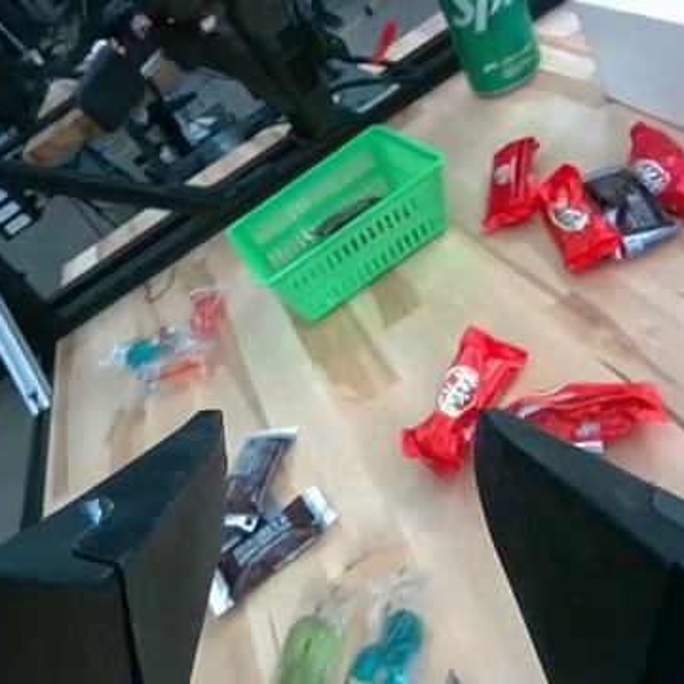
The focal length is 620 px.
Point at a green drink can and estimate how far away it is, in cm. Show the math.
Position in the image: (504, 57)
Endpoints: (457, 50), (532, 32)
Span in pixels = sqrt((532 - 457)^2 + (50 - 32)^2) = 77 px
Physical span: about 6.4 cm
Distance from the camera = focal length * physical span / span in pixels = 620 * 6.4 / 77 = 51.5 cm
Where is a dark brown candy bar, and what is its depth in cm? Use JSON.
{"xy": [263, 553], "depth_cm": 32.0}
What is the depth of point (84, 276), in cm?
68.1
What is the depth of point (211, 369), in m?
0.478
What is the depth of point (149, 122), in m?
3.121
